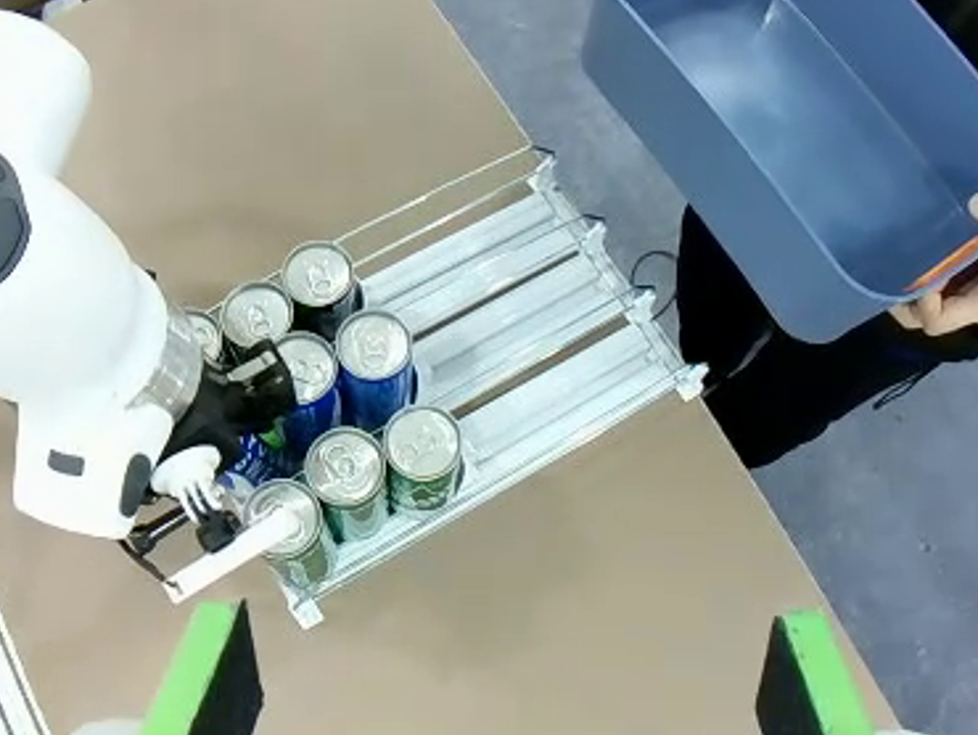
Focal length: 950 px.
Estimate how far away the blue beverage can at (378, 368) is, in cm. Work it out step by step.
Actual span ≈ 4.8 cm
Endpoints: (341, 373), (412, 365)
Span in the image = √((412 - 341)² + (373 - 365)²) = 71 px
Distance from the camera = focal length · actual span / span in the image = 950 · 4.8 / 71 = 64.2 cm
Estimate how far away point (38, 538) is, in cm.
70.3
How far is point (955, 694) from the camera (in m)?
1.62
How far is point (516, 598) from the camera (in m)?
0.72
